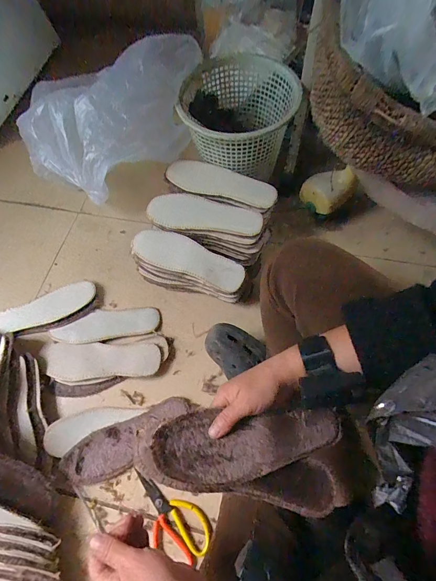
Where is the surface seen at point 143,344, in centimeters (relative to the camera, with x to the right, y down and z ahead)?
(-15.8, 11.5, 64.9)

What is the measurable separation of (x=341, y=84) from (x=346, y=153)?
0.137 m

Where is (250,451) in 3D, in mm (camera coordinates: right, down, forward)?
(39, 193, 367)

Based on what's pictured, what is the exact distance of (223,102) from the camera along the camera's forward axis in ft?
2.438

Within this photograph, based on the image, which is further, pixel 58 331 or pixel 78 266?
pixel 78 266

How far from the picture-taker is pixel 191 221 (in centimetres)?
64.9

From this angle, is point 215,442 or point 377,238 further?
point 377,238

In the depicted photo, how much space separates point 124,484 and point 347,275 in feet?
1.758

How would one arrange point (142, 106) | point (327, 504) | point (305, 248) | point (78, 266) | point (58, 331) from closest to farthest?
point (327, 504)
point (305, 248)
point (142, 106)
point (58, 331)
point (78, 266)

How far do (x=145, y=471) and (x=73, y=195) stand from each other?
0.754 meters

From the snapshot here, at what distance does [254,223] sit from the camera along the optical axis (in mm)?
632

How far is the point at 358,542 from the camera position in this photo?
0.221 meters

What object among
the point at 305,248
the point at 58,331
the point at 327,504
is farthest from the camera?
the point at 58,331

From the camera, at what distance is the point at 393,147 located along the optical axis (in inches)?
17.56

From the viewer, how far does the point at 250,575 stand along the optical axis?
0.981 ft

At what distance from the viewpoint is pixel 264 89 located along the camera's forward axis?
2.281 ft

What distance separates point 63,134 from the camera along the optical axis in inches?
23.14

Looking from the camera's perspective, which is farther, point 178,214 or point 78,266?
point 78,266

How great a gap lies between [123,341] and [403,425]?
55.1 centimetres

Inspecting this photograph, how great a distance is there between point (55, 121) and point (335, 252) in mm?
564

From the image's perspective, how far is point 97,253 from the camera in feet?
2.522

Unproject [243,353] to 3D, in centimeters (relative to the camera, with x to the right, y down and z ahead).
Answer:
(4.6, 11.3, 55.1)

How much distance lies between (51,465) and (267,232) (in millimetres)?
660
